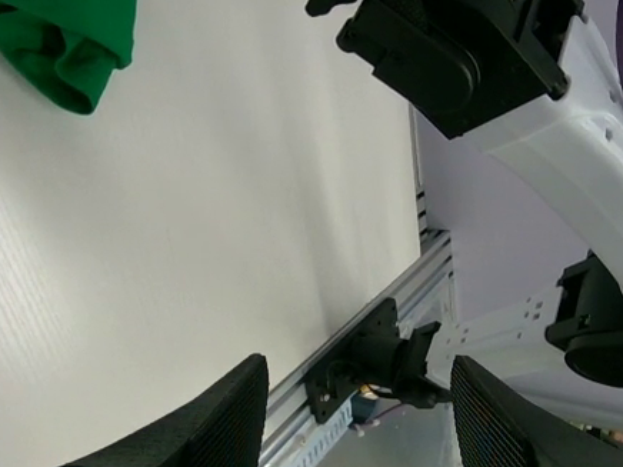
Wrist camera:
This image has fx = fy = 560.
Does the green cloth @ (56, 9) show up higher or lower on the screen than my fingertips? Higher
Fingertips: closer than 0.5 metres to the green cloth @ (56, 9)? Yep
